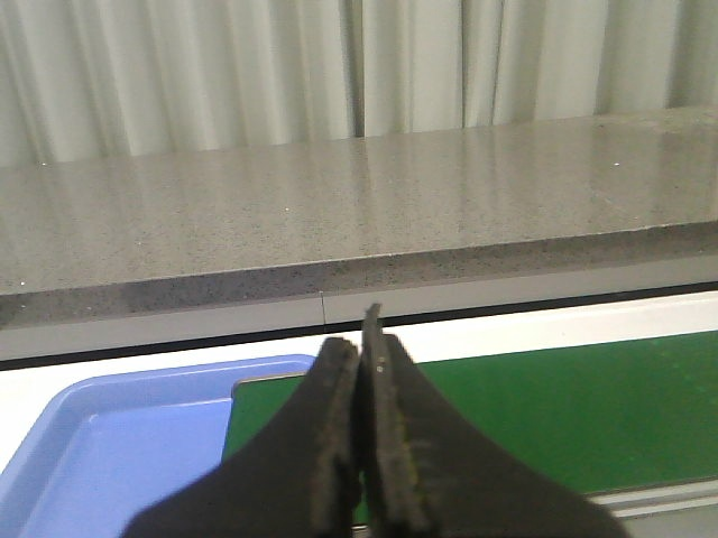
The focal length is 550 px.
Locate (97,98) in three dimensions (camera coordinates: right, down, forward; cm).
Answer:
(-55.0, -30.6, 116.0)

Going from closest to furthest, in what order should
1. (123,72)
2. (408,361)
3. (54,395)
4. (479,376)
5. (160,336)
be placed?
1. (408,361)
2. (479,376)
3. (54,395)
4. (160,336)
5. (123,72)

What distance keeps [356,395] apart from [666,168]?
33.81 inches

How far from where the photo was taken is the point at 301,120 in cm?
125.1

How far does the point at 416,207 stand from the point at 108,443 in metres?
0.46

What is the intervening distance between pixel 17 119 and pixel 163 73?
0.32 metres

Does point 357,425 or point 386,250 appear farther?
point 386,250

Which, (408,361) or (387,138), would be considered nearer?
(408,361)

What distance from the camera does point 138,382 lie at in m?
0.54

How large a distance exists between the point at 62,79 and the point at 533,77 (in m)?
1.02

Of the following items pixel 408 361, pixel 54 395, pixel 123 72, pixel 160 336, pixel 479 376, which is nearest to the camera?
pixel 408 361

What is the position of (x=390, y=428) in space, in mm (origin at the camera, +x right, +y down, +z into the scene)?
(5, 28, 83)

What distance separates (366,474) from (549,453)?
31.1 centimetres

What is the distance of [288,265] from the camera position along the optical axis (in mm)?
615

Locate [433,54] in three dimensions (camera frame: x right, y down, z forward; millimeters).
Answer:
(160, -412, 1199)

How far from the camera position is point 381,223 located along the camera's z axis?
717mm

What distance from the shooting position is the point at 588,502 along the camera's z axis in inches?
2.48

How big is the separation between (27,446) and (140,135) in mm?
865

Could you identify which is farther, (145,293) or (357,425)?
(145,293)

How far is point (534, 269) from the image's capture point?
63.9cm

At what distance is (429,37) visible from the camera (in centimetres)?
118.4

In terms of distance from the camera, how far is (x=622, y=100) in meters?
1.32

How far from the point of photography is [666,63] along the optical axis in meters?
1.25
